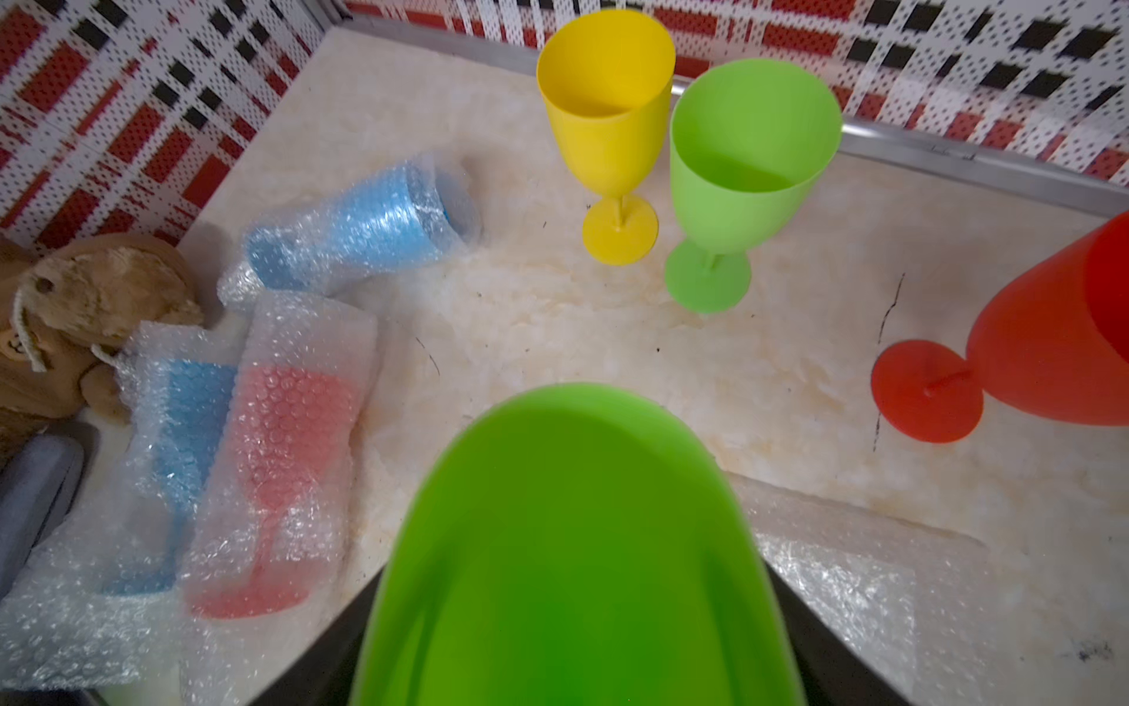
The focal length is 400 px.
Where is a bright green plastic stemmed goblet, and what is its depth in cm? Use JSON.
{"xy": [758, 119], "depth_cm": 23.9}
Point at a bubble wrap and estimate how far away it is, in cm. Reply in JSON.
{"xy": [406, 216], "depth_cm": 34.6}
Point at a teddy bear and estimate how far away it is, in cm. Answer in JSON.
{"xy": [112, 292], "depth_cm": 37.5}
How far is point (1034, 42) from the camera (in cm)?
30.8
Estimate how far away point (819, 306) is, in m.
0.34
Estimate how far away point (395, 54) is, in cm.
52.4
